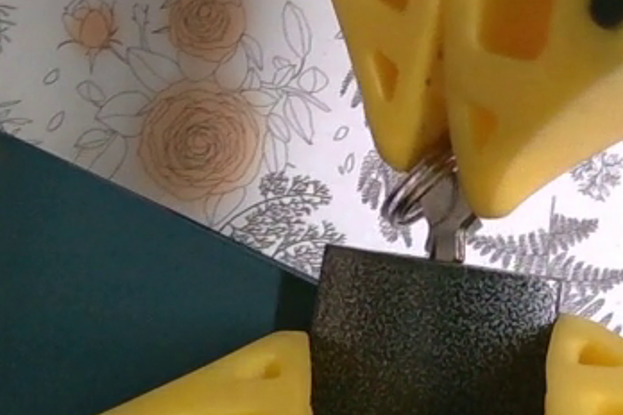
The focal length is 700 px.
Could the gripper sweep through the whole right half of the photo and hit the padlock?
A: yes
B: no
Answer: A: yes
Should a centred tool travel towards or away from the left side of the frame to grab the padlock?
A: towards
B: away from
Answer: B: away from
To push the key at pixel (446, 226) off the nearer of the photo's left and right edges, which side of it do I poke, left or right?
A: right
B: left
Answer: B: left
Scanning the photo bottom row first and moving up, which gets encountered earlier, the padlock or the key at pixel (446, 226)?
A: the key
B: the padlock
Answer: B: the padlock
